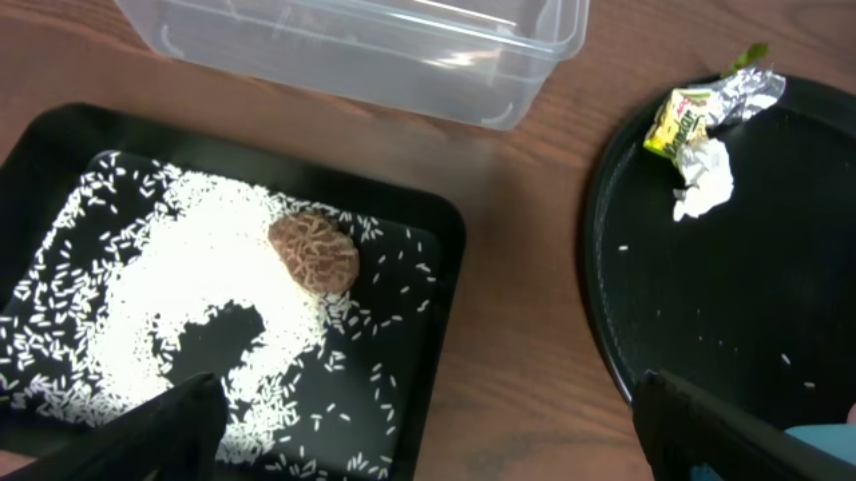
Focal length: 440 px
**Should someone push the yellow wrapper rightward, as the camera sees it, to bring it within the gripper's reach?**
no

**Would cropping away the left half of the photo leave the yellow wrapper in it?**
yes

